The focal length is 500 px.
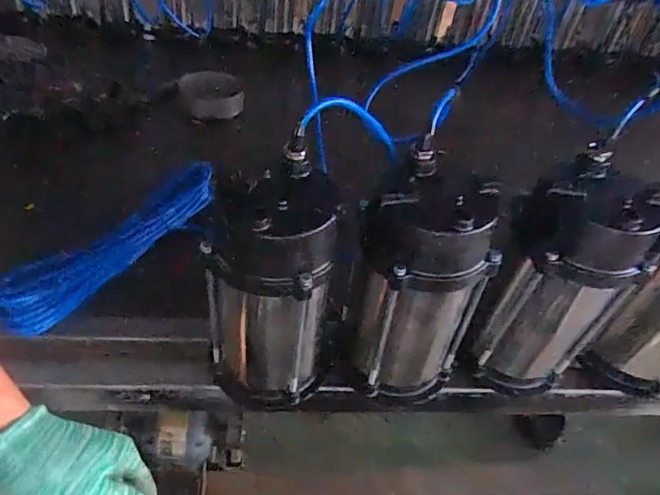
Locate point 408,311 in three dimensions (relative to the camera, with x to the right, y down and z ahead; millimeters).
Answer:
(74, 61, 485)

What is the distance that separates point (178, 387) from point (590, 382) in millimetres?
489

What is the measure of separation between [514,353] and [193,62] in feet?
3.249

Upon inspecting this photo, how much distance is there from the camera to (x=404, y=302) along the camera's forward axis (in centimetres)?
47.3

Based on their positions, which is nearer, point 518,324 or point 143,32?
point 518,324

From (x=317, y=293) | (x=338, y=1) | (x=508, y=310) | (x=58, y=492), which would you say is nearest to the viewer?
(x=58, y=492)

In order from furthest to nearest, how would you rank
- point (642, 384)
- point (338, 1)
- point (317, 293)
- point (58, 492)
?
point (338, 1), point (642, 384), point (317, 293), point (58, 492)

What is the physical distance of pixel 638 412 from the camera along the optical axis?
67.6 centimetres

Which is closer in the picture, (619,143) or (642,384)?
(619,143)

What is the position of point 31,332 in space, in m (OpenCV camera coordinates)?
(-0.361, 0.103, 0.579)

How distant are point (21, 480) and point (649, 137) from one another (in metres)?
0.590

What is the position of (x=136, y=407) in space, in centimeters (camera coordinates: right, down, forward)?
(-22.8, 18.8, 57.2)

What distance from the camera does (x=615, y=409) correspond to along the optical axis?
0.675 metres

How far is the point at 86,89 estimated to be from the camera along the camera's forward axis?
3.085 feet

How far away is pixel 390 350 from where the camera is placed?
531 millimetres

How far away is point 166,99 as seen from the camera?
1.008 meters

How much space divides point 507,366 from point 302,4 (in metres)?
0.915

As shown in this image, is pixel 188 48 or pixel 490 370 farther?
pixel 188 48

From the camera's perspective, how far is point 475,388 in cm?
60.7

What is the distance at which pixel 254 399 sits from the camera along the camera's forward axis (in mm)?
558

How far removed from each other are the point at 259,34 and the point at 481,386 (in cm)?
104.5

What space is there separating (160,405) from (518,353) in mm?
416

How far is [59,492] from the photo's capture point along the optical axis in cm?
32.8
